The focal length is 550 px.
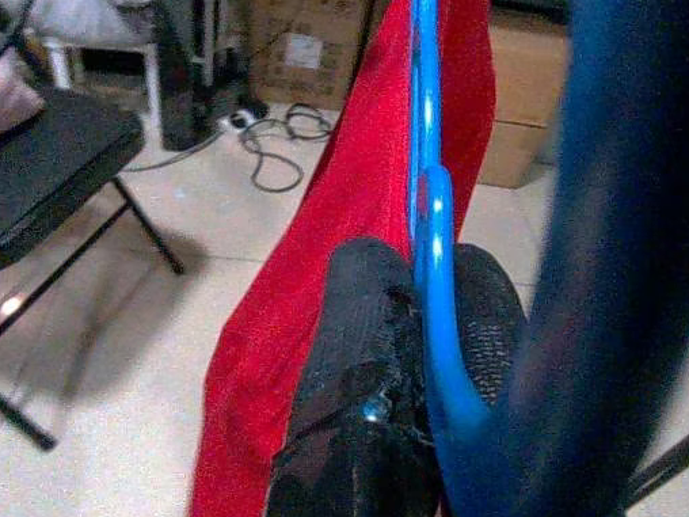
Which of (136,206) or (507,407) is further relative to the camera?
(136,206)

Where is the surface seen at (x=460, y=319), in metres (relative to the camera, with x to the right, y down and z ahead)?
(0.015, 0.008, 0.070)

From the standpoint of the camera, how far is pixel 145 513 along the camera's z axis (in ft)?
2.732

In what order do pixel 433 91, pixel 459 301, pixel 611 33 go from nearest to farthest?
pixel 611 33 → pixel 459 301 → pixel 433 91

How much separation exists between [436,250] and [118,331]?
1029 millimetres

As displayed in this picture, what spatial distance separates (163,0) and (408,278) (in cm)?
127.4

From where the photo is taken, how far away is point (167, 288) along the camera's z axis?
108.9cm

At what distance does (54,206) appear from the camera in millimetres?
741

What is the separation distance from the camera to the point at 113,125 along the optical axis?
33.77 inches

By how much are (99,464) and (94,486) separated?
3.1 cm

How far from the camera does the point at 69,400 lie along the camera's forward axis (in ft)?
3.028

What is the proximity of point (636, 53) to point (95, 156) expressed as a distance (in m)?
0.854

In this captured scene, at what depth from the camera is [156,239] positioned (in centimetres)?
100.9

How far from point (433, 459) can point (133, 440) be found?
0.936 metres

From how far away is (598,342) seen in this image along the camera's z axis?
0.055m

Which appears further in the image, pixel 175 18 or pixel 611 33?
pixel 175 18

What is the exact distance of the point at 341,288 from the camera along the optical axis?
0.073 metres

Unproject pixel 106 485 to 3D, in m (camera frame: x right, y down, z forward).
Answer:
(-0.351, 0.334, 0.850)

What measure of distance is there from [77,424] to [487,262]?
3.172ft

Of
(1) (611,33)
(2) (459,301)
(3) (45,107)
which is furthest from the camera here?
(3) (45,107)

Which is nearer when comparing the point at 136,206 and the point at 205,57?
the point at 136,206

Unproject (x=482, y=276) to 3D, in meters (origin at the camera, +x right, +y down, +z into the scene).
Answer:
(0.019, 0.002, 0.077)

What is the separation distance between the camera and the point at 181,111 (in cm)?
132.9
